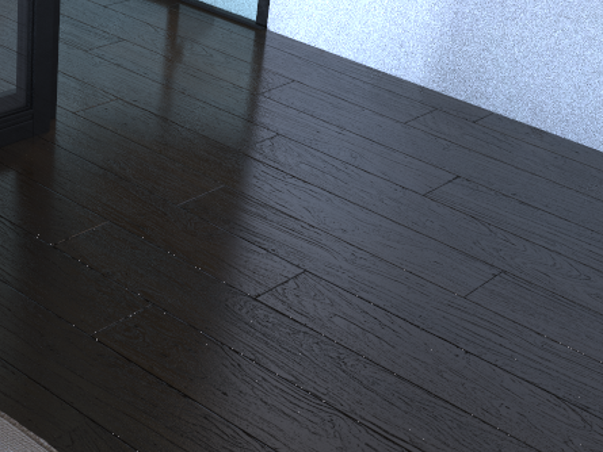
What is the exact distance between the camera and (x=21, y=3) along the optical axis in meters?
2.45

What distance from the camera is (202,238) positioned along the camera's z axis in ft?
7.57

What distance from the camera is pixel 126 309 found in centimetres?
206

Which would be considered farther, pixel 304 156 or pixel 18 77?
pixel 304 156

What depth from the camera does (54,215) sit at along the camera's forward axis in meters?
2.31

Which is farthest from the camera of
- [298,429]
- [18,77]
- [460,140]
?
[460,140]

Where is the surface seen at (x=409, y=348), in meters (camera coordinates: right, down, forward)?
(0.18, 0.21, 2.06)

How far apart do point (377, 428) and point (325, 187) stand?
32.2 inches

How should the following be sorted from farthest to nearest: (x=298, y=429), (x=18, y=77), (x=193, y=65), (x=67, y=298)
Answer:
(x=193, y=65) > (x=18, y=77) > (x=67, y=298) > (x=298, y=429)

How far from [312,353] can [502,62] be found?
4.18 ft

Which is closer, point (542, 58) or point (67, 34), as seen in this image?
point (542, 58)

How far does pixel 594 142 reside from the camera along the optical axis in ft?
9.62

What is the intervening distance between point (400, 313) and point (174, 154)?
0.72 metres

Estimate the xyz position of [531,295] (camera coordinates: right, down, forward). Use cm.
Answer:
(42, 13, 228)

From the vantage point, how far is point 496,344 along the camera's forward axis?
6.92ft

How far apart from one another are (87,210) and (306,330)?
1.82 feet

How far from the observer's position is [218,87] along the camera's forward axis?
3.00m

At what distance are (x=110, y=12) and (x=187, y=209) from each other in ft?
3.96

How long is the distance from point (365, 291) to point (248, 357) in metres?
0.32

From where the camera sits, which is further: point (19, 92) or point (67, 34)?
point (67, 34)

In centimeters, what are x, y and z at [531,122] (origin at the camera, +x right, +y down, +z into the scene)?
(57, -26, 302)

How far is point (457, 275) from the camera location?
2306mm

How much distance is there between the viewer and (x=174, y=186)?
8.17 feet
